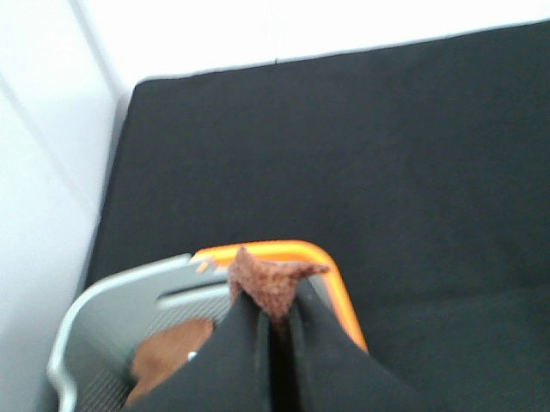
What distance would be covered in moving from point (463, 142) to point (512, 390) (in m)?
0.407

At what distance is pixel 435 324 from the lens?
0.549m

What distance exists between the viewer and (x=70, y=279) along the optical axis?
662 mm

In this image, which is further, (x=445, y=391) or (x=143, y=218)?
(x=143, y=218)

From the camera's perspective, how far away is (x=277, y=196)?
0.710 m

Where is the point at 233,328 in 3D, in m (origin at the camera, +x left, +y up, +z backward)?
(0.008, -0.028, -0.084)

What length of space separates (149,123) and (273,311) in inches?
33.19

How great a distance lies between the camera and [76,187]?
0.728 metres

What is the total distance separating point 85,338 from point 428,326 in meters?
0.405

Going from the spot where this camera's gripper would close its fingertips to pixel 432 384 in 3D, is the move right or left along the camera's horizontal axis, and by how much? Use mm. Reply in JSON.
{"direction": "right", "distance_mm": 187}

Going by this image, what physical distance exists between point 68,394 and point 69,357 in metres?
0.031

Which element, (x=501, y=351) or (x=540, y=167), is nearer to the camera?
(x=501, y=351)

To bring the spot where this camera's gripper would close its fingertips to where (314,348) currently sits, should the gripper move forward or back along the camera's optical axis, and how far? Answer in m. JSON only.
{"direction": "back", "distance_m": 0.043}

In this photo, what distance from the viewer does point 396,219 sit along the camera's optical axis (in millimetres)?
657

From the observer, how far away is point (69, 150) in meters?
0.721

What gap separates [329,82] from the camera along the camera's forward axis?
90.5cm

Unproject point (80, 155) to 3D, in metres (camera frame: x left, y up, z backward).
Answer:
(0.342, 0.055, -0.756)

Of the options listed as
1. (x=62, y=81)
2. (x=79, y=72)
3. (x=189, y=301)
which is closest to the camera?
(x=189, y=301)

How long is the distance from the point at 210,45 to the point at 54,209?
19.64 inches

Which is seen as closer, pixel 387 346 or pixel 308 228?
pixel 387 346

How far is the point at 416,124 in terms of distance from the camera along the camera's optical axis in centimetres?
79.1

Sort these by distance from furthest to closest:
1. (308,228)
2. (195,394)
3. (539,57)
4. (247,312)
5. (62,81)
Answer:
(539,57) > (62,81) > (308,228) > (247,312) > (195,394)

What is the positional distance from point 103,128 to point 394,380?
905 millimetres

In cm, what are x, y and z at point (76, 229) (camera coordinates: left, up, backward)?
(32.5, -7.0, -70.6)

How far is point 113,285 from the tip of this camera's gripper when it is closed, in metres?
0.355

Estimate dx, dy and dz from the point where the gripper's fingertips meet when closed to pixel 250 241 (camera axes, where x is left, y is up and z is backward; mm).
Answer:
(36, -53, -537)

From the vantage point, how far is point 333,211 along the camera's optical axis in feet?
2.227
